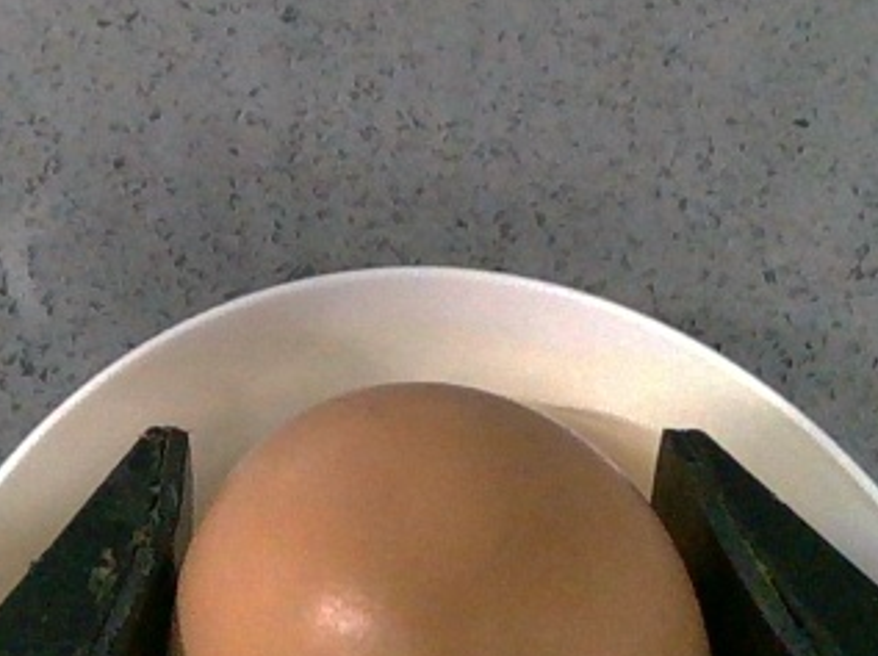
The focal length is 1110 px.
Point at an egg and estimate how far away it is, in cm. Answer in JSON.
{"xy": [439, 638], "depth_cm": 7.3}
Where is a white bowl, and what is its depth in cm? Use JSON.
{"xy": [272, 352], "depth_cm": 14.3}
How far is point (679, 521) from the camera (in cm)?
8.9
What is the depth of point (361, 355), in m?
0.145
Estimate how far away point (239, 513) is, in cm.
8.4
